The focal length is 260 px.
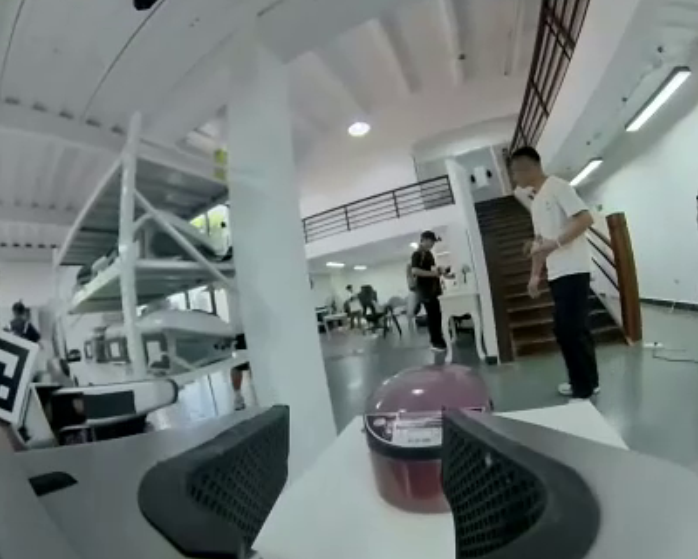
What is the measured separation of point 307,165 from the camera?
7962 mm

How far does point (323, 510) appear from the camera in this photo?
1.524ft

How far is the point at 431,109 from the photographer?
6.375 meters

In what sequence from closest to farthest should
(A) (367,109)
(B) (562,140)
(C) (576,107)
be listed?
(C) (576,107) < (B) (562,140) < (A) (367,109)

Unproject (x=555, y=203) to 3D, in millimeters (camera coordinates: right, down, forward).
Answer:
(1244, -465, 1311)

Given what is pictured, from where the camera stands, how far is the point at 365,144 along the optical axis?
7.325 meters

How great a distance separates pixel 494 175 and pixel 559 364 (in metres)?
5.860

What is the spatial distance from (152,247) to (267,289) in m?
0.491

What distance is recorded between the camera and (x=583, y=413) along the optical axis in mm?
558

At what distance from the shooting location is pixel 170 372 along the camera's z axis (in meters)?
0.846

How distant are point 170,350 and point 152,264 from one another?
12.42 inches

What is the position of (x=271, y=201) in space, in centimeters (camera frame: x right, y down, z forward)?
(-33.9, -33.9, 110.5)

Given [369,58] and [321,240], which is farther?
[321,240]

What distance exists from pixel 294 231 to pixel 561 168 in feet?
15.090

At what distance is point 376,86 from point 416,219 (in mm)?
3709

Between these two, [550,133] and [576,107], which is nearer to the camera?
[576,107]

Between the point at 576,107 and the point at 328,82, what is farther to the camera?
the point at 328,82

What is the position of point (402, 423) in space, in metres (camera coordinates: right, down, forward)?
(0.091, 0.250, 0.417)

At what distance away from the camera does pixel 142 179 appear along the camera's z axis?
3.226ft

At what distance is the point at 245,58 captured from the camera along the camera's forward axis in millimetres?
1135

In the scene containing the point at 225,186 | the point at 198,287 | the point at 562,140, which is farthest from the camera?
the point at 562,140

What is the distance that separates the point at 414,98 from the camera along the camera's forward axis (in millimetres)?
6505

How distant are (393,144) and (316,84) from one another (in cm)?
266.1
